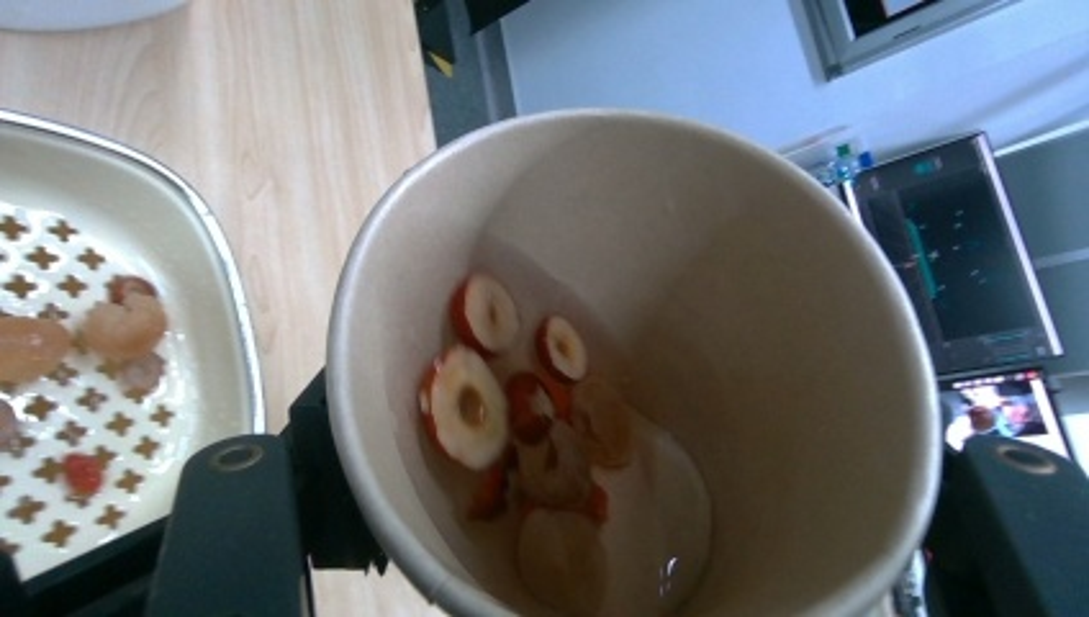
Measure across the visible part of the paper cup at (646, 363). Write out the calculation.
Physical span ≈ 7.5 cm
Endpoints: (330, 363), (928, 363)
Apparent span = 928 - 330 = 598 px
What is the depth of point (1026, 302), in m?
1.370
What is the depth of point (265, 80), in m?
0.382
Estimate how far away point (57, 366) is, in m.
0.169
